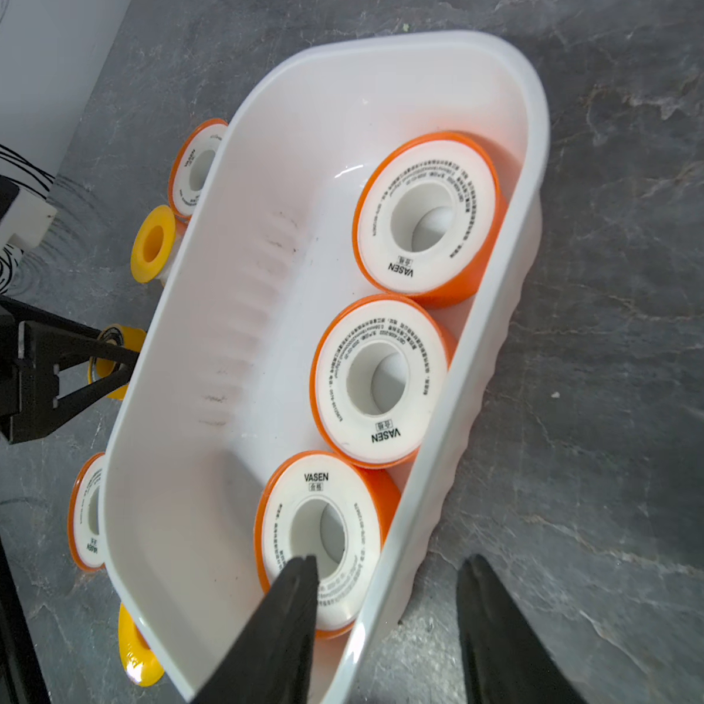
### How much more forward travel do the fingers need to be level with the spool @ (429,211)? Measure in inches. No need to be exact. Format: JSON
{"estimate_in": 5}

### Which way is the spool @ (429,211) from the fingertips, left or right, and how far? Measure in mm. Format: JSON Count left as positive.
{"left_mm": -19}

